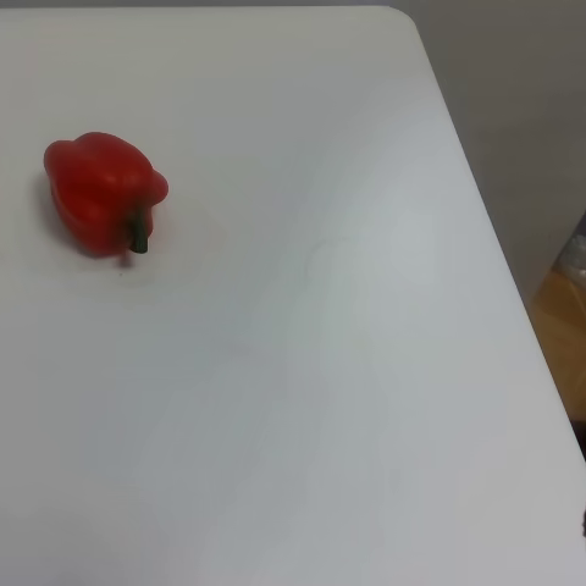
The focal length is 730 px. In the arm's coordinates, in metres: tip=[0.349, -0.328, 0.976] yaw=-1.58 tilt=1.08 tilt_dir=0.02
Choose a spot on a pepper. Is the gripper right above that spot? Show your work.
Pepper: pixel (105, 183)
Spot straight below the gripper: below the image
Gap right in the image ≈ -0.100 m
Gap up in the image ≈ 0.248 m
Image right, in the arm's axes = (cos(yaw), sin(yaw)) = (cos(-1.58), sin(-1.58)) = (-0.009, -1.000)
Image up, in the arm's axes = (-sin(yaw), cos(yaw)) = (1.000, -0.009)
Move = gap right × image right + gap up × image up = -0.100 × (-0.009, -1.000) + 0.248 × (1.000, -0.009) = (0.249, 0.098) m
Goal = tip + move = (0.349, -0.328) + (0.249, 0.098) = (0.598, -0.230) m
Distance to move = √(0.249² + 0.098²) = 0.268 m
Lined up (within 0.02 m)? 0.268 ≥ 0.02, so no
